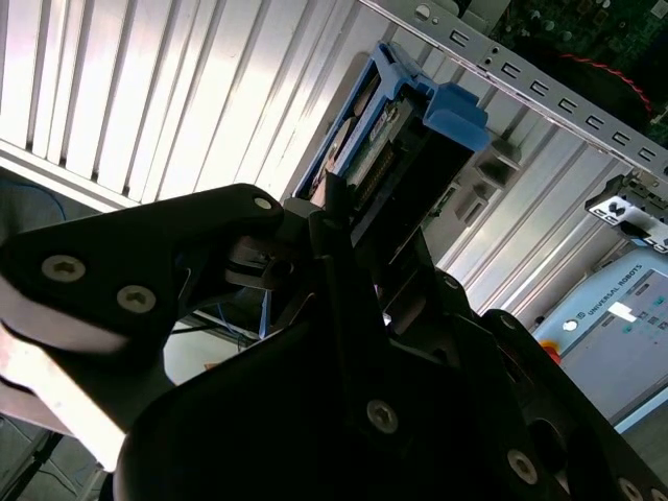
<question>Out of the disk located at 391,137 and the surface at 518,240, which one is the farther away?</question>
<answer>The surface at 518,240, I'd say.</answer>
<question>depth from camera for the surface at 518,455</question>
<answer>Around 2.8in.</answer>
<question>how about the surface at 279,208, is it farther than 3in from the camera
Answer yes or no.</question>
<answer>Yes</answer>
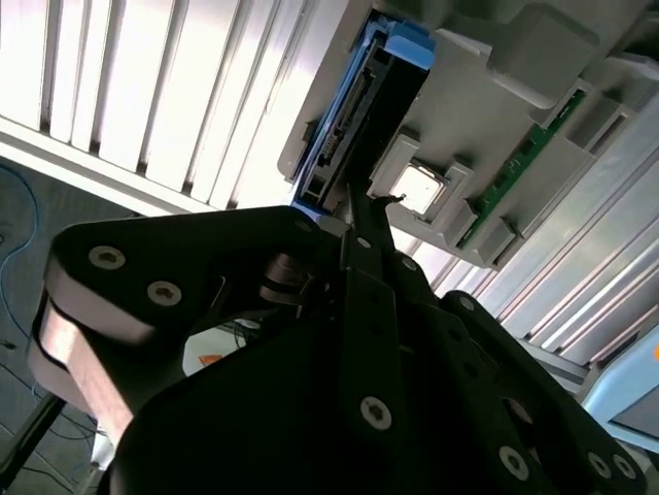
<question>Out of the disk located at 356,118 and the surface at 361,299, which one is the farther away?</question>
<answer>The disk located at 356,118, I'd say.</answer>
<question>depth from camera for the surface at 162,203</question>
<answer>Around 13.9in.</answer>
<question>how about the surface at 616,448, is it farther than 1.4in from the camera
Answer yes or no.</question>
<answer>Yes</answer>
